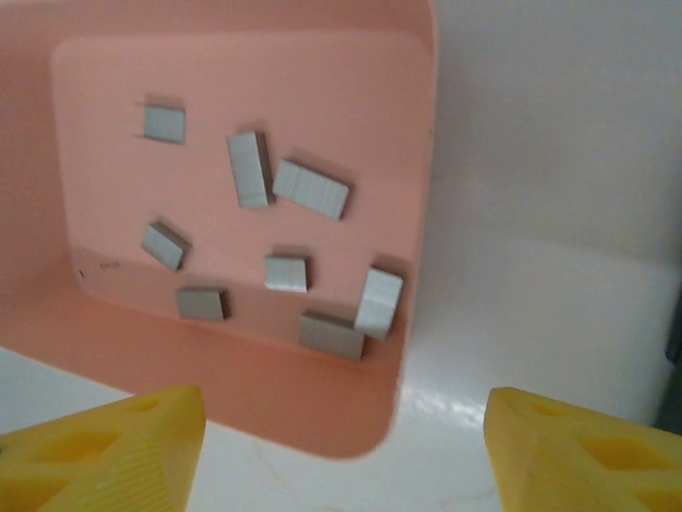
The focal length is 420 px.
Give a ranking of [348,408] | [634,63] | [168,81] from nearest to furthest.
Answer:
[634,63] → [348,408] → [168,81]

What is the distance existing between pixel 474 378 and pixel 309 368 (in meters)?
0.060

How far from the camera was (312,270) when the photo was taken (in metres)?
0.156

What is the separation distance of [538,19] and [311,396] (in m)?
0.133

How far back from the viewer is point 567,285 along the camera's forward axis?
0.126 meters

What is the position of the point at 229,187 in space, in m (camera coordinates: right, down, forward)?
(-0.042, -0.027, 0.162)

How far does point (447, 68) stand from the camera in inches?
4.88

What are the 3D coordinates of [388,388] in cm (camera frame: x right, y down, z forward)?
(1.7, 4.5, 14.0)

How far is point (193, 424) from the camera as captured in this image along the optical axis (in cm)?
8.8

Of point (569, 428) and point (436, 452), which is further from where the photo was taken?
point (436, 452)

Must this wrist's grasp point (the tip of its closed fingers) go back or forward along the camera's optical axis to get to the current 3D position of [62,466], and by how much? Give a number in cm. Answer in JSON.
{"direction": "back", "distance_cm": 3.5}

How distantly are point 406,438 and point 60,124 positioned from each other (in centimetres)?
20.1

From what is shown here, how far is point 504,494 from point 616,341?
0.068m

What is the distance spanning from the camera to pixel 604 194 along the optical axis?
117mm

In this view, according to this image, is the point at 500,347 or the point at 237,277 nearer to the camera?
the point at 500,347

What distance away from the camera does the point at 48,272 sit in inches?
7.67

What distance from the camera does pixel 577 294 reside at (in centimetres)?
12.6

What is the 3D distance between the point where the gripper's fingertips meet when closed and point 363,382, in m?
0.056

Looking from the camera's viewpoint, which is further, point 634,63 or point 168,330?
point 168,330

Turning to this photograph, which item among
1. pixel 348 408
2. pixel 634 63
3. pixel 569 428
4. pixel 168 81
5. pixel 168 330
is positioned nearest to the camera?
pixel 569 428

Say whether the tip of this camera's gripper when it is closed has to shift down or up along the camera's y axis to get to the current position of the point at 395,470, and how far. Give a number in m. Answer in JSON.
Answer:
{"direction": "down", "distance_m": 0.051}

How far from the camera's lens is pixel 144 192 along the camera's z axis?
17.8 centimetres

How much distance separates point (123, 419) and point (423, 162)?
104mm

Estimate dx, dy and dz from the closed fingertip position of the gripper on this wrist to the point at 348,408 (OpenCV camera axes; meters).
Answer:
(0.002, 0.016, 0.043)

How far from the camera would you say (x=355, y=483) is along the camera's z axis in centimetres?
17.4

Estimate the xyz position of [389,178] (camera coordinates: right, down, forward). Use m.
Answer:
(0.017, -0.025, 0.138)

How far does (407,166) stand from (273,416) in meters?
0.091
